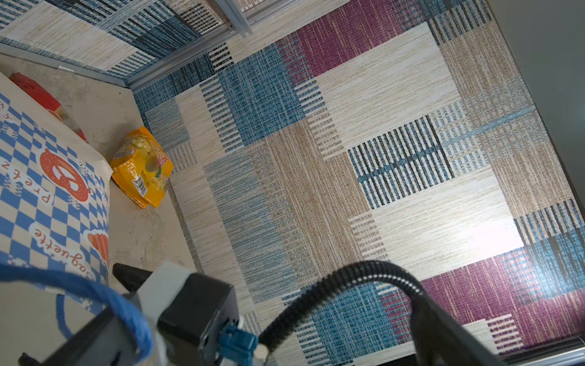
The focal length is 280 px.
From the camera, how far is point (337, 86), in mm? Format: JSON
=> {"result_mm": 739}
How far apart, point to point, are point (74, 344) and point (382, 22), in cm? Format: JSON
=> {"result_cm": 81.7}
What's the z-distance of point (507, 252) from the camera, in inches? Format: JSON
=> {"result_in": 29.3}
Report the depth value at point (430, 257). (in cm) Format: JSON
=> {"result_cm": 76.7}
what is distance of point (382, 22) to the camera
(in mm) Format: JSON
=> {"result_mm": 706}
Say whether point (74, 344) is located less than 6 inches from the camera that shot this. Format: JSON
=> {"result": true}
